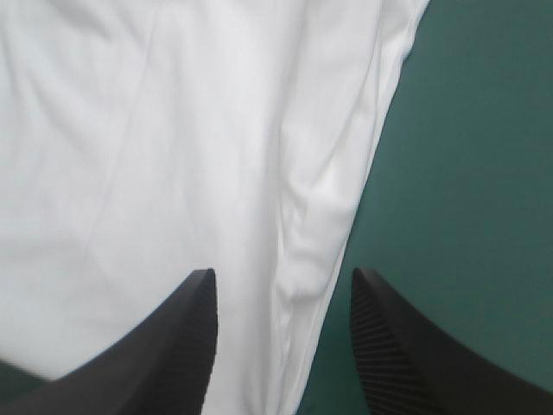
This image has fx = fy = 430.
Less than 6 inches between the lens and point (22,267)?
no
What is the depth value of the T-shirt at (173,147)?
11.4 inches from the camera.
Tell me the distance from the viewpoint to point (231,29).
11.8 inches or so.
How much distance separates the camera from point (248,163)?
Point (248,163) sits about 10.9 inches away.
